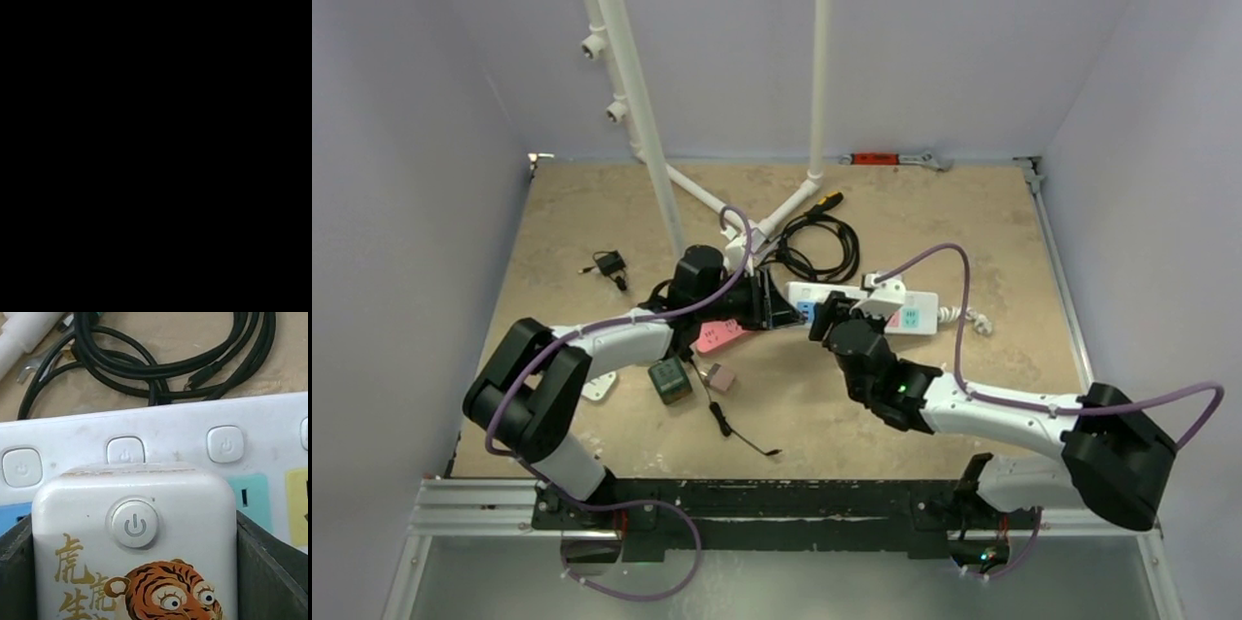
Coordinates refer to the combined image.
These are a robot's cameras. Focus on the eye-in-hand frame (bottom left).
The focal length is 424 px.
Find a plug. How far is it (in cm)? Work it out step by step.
Position in the image: (180, 507)
Opposite edges: (35, 576), (237, 565)
Size in the image = sqrt((237 - 35)^2 + (576 - 565)^2) = 202 px
Real size: about 5.5 cm
Distance from the camera = focal length * real size / size in the image = 424 * 5.5 / 202 = 11.5 cm
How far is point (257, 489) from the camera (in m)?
0.174
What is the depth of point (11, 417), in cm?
37.0
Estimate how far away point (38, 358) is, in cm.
38.2
